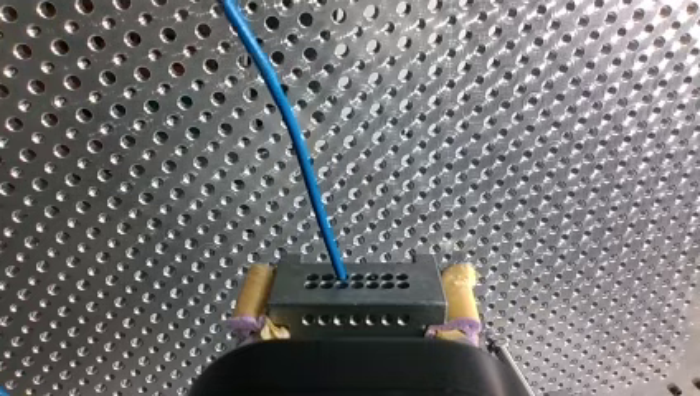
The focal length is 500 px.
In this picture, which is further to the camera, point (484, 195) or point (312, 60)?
point (484, 195)

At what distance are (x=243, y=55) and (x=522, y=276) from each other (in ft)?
0.94

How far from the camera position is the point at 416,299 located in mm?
115

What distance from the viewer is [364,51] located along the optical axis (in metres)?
0.31

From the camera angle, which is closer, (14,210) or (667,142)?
(14,210)

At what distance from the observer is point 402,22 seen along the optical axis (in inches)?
12.10

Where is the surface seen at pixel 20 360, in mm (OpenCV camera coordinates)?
(-251, 112, 376)

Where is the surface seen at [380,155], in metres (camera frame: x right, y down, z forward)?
(0.020, -0.039, 0.347)

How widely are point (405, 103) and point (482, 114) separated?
5.6cm

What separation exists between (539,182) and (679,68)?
0.406 ft

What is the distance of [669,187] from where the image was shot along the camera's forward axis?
1.339 ft

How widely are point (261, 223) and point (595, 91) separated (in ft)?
0.83

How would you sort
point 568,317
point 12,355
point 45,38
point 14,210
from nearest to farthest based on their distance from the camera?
point 45,38
point 14,210
point 12,355
point 568,317

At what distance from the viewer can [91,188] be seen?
0.33 m

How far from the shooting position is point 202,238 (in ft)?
1.16

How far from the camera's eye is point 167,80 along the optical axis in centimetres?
30.0

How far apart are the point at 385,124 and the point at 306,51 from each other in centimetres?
7.1

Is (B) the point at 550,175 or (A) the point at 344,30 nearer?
(A) the point at 344,30

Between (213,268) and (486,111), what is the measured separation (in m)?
0.23

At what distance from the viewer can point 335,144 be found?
1.107 ft

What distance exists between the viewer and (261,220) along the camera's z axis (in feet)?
1.18

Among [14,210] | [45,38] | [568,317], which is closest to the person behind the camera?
[45,38]

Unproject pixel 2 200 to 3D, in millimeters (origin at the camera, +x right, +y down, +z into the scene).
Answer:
(-222, -7, 317)
